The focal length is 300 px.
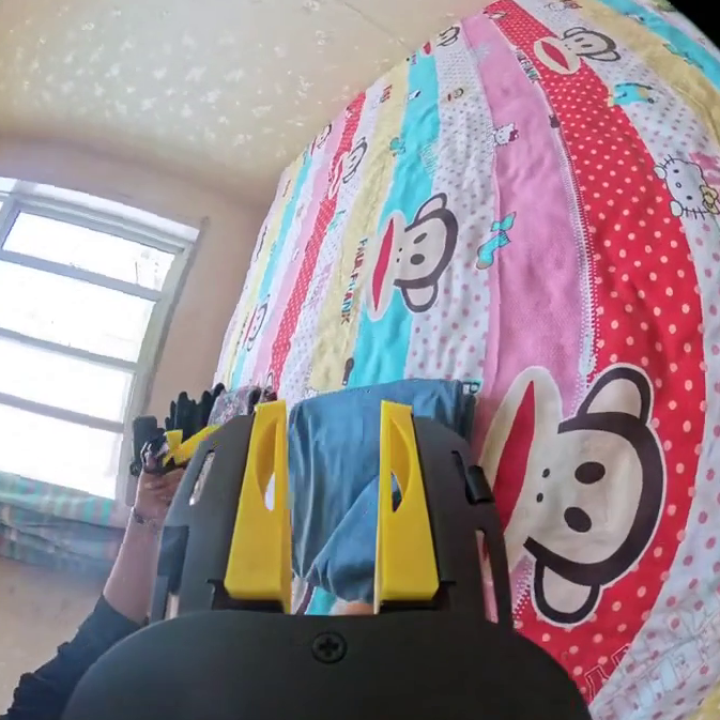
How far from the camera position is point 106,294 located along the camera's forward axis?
1338mm

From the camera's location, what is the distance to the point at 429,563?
2.29 inches

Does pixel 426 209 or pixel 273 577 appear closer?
pixel 273 577

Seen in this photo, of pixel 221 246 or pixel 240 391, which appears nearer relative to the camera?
pixel 240 391

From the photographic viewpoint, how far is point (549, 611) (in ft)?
0.511

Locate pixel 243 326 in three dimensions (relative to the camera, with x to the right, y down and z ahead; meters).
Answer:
(-0.423, -0.132, 1.049)

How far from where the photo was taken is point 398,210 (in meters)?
0.500

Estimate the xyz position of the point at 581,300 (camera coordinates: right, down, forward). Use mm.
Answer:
(207, -64, 241)

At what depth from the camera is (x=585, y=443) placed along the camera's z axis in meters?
0.199

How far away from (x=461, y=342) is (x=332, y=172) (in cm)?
79.1

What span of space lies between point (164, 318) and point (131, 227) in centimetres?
68.3

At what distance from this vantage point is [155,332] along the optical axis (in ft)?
4.822

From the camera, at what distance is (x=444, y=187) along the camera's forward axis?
16.96 inches

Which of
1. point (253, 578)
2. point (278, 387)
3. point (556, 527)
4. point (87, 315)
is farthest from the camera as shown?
point (87, 315)

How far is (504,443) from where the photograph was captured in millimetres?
259

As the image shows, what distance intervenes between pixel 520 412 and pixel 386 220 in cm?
40.1

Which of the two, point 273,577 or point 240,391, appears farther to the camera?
point 240,391

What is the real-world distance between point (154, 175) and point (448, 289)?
1.922 m

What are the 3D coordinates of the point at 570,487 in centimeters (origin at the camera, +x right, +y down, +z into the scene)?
(17.3, 9.2, 19.4)

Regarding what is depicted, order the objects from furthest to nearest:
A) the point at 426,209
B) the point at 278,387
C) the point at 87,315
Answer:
the point at 87,315
the point at 278,387
the point at 426,209

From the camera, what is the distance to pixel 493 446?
0.266m

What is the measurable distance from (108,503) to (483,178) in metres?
1.659

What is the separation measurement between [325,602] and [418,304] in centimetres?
43.1
